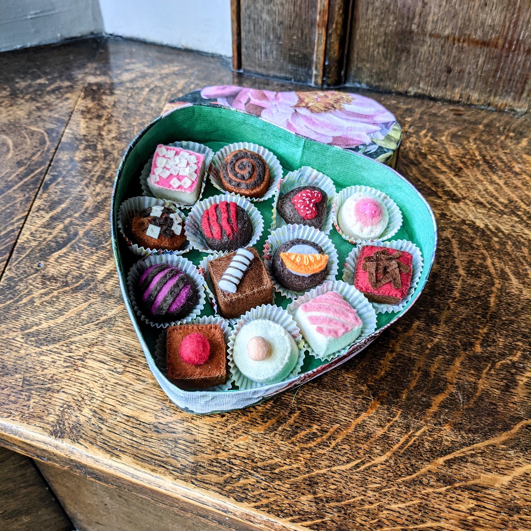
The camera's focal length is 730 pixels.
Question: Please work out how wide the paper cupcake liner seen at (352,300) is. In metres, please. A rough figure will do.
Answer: 0.04 m

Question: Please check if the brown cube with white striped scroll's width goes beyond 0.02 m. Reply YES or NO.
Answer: YES

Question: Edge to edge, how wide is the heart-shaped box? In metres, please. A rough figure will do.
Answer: 0.19 m

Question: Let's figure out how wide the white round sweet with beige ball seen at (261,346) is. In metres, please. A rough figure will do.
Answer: 0.03 m

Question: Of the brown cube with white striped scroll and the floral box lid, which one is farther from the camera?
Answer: the floral box lid

